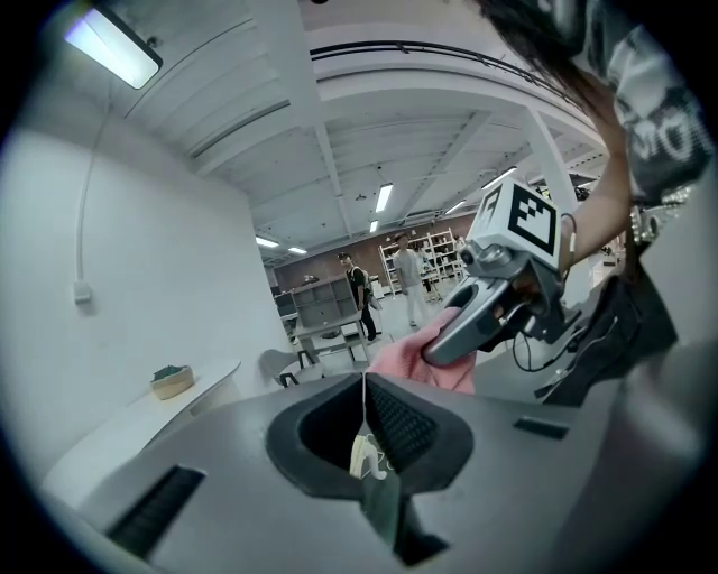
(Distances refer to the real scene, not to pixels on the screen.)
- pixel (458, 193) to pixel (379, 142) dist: 3.63 meters
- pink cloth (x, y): (414, 360)
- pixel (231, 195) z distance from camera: 1.64 meters
